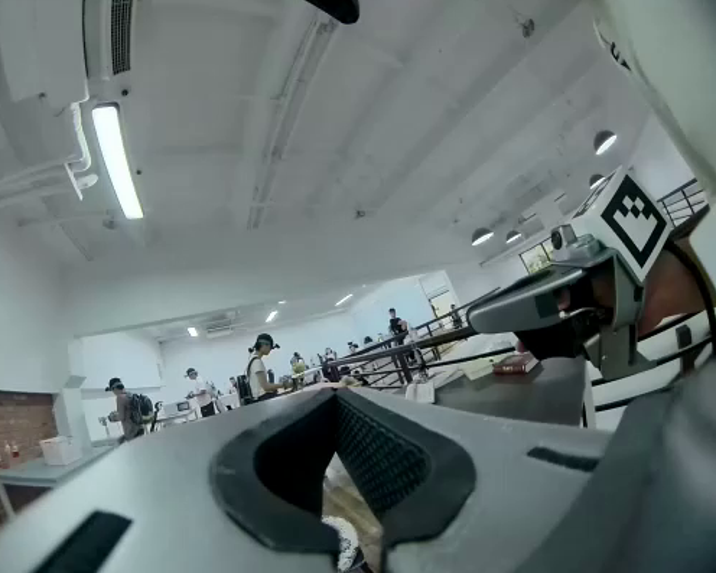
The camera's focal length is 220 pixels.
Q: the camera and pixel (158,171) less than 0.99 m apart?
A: no
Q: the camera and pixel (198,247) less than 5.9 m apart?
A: yes
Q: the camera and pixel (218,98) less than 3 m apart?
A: yes
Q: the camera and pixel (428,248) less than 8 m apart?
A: yes
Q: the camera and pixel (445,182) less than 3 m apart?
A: no
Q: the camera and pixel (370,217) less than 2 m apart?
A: no
